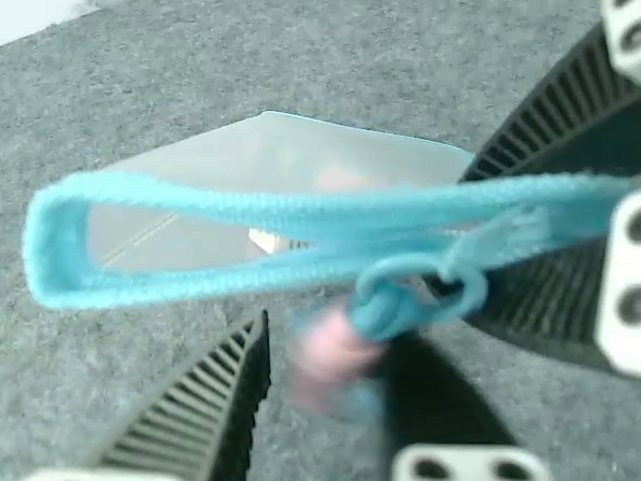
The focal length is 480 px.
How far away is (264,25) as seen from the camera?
307mm

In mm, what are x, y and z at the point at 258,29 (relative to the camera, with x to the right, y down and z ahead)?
(-39, -131, 306)

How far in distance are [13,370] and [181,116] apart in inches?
6.14

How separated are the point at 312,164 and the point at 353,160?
0.070 feet

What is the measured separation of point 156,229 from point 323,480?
14.4 cm

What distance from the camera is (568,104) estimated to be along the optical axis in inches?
4.30

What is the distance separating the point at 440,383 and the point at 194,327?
0.149m

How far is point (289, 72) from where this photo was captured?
286 millimetres

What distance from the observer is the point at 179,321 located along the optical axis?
0.226m

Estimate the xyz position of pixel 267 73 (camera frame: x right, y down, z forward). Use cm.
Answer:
(-3.1, -9.8, 28.8)

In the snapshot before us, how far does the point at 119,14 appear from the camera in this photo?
0.330m

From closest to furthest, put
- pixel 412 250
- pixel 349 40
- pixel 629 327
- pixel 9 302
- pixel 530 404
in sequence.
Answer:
pixel 629 327 < pixel 412 250 < pixel 530 404 < pixel 9 302 < pixel 349 40

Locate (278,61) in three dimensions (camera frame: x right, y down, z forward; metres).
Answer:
(-0.025, -0.106, 0.291)

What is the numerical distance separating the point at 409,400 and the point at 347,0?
279 mm

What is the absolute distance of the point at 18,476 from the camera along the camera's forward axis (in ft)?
0.669

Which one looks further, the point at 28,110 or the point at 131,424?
the point at 28,110

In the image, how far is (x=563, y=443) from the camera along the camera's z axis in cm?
18.6

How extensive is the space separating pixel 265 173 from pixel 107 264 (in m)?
0.092

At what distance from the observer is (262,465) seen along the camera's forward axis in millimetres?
195

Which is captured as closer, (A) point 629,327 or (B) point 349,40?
(A) point 629,327

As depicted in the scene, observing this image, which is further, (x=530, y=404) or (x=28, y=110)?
(x=28, y=110)

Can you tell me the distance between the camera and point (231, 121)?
275 mm

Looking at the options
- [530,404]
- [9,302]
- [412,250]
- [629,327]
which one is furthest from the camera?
[9,302]
